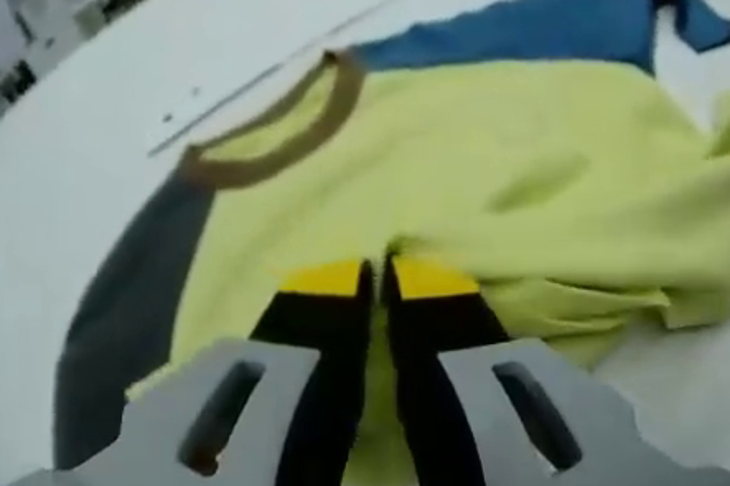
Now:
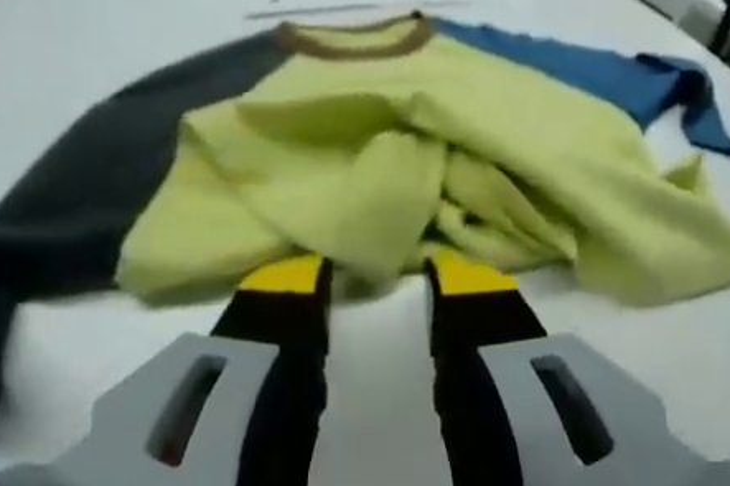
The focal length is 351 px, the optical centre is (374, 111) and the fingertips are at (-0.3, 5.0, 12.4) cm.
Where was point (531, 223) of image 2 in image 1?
[608, 303]
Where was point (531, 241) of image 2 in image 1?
[616, 319]
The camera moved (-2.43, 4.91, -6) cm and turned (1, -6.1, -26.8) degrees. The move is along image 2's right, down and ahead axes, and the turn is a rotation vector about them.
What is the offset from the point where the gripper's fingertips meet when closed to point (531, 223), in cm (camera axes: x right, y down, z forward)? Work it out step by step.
Same point in image 1: (608, 303)
Lens distortion: too large to triangulate
Estimated depth ≈ 13.0 cm
Right of the camera ≈ 6.5 cm
Down from the camera ≈ 4.6 cm
Offset = (right, down, depth) - fingertips = (6.5, 4.6, 13.0) - (-0.3, 5.0, 12.4) = (6.8, -0.4, 0.6) cm
If I closed now, would that point be between the fingertips? no
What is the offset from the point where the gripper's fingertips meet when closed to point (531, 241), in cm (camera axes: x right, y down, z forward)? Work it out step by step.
Same point in image 1: (616, 319)
Lens distortion: too large to triangulate
Estimated depth ≈ 13.3 cm
Right of the camera ≈ 6.8 cm
Down from the camera ≈ 5.6 cm
Offset = (right, down, depth) - fingertips = (6.8, 5.6, 13.3) - (-0.3, 5.0, 12.4) = (7.1, 0.6, 0.9) cm
If I closed now, would that point be between the fingertips? no
